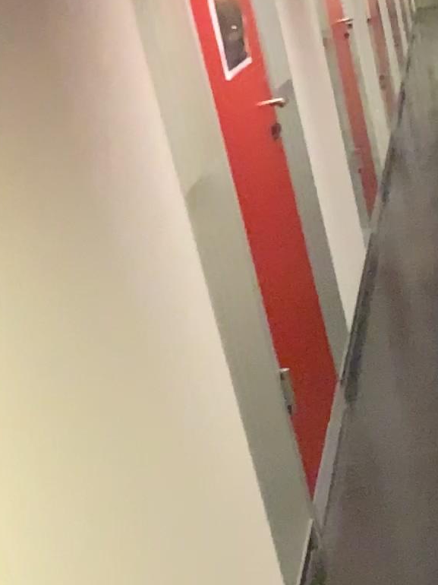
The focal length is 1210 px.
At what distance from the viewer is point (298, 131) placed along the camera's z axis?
412 centimetres

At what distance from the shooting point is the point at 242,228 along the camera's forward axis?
304cm

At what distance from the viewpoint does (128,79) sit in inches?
87.0

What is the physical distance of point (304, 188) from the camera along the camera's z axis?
13.2ft

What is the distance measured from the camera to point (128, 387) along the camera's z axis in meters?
1.87

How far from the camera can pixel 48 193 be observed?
1666mm

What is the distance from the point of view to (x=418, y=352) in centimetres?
441

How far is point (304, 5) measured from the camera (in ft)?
15.9

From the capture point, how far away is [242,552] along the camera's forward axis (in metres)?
2.38
